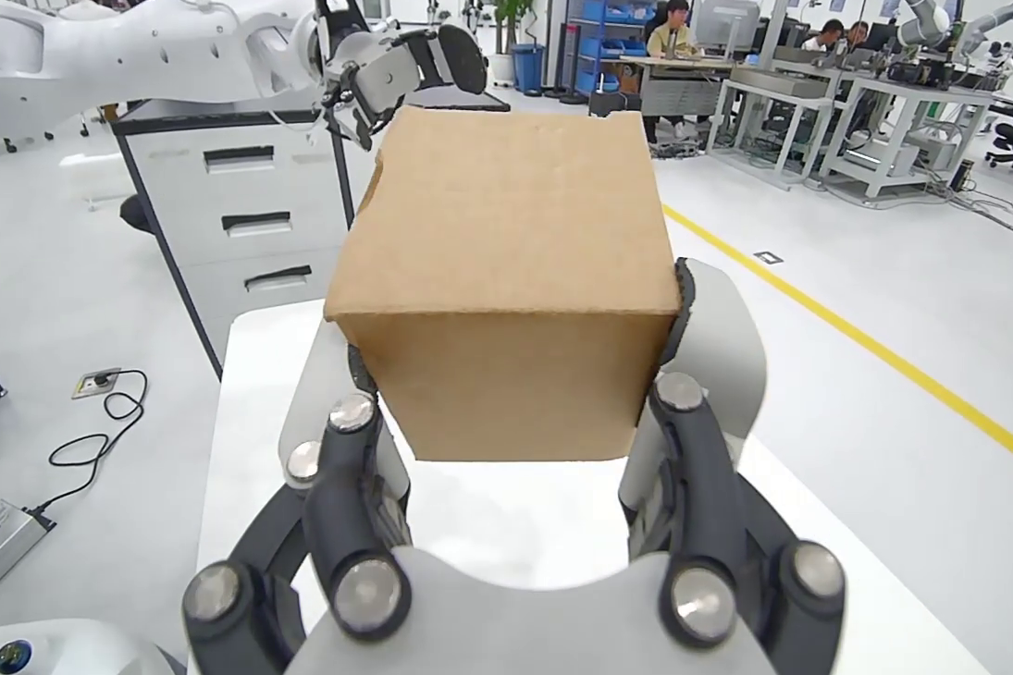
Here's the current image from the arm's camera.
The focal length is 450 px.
> Can u tell how long the carton at pixel (501, 270) is
[A] 22.1cm
[B] 11.2cm
[B]
> Quick check: width of the carton at pixel (501, 270)?
[A] 7.7cm
[B] 48.8cm
[C] 26.4cm
[D] 14.3cm
[A]
> I'd like the distance from the camera to the carton at pixel (501, 270).
[A] 21.0cm
[B] 10.1cm
[B]
